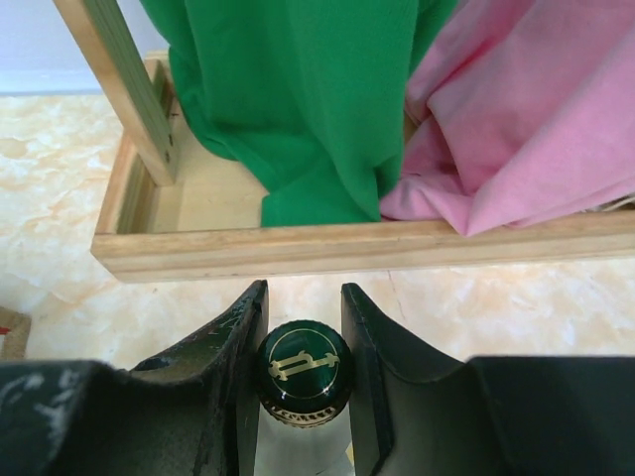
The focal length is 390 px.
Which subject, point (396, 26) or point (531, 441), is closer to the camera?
point (531, 441)

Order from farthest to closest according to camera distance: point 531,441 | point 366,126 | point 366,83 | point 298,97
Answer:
point 298,97
point 366,126
point 366,83
point 531,441

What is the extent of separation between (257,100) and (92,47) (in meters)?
0.12

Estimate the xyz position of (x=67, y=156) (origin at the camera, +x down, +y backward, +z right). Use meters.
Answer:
(-0.086, -0.387, -0.251)

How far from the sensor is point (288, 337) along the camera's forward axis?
11.2 cm

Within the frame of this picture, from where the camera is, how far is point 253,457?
120 mm

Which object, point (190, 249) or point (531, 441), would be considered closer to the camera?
point (531, 441)

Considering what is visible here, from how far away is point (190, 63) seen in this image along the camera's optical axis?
34.6 cm

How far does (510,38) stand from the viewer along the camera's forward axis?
0.24m

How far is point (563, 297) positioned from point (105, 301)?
368 millimetres

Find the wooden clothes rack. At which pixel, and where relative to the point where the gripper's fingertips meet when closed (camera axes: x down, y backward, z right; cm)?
(347, 248), offset (-1.5, -13.9, 2.6)

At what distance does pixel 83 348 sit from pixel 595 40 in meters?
0.38

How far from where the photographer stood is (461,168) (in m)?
0.29

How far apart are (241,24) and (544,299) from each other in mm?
308

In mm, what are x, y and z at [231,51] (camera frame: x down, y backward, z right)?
(-139, -281, -62)

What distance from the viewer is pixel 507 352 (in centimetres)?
28.9

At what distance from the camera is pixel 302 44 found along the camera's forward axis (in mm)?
201

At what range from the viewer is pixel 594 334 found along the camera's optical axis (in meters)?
0.30
